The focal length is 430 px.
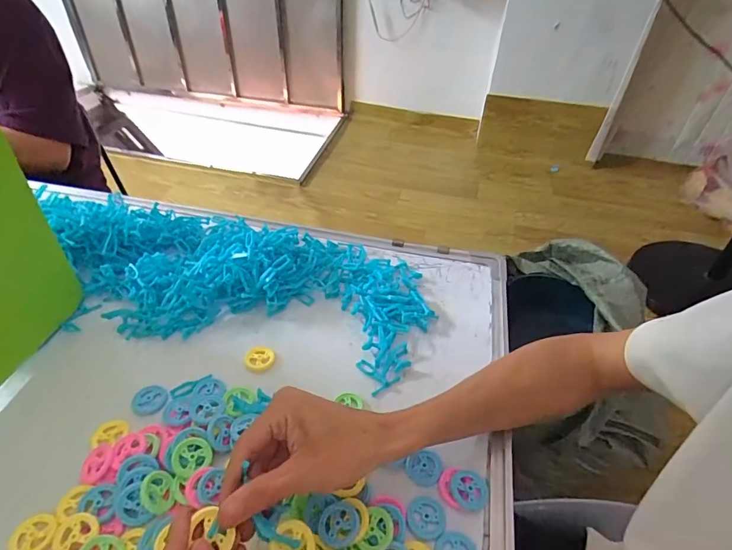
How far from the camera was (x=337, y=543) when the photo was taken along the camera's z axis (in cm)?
30.2

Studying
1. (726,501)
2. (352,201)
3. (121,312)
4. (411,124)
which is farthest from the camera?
(411,124)

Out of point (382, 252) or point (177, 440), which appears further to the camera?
point (382, 252)

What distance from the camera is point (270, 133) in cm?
226.3

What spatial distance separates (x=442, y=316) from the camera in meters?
0.489

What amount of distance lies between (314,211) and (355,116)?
84.0 cm

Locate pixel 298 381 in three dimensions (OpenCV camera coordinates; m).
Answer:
(-0.065, 0.102, 0.410)

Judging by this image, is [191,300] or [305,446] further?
[191,300]

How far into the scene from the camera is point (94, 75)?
2283 millimetres

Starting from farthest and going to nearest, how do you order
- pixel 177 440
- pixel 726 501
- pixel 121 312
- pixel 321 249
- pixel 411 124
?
pixel 411 124 > pixel 321 249 > pixel 121 312 > pixel 177 440 > pixel 726 501

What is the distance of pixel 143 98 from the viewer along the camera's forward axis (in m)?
2.341

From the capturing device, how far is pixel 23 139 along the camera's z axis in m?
0.752

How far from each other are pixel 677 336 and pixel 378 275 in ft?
0.962

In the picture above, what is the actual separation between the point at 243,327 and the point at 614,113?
171.5 centimetres

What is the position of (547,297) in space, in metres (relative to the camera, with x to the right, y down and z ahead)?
(0.384, 0.048, 0.908)

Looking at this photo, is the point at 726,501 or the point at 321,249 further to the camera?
the point at 321,249

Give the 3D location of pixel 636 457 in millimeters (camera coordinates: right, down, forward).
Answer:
(451, 304, 717)

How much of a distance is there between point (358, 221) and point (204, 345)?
110.8 cm

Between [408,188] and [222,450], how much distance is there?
1.379 meters

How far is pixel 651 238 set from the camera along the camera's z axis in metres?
1.480

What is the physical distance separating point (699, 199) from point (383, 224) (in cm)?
117.5

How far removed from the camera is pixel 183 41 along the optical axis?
2029 millimetres

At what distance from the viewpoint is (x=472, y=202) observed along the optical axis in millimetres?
1604
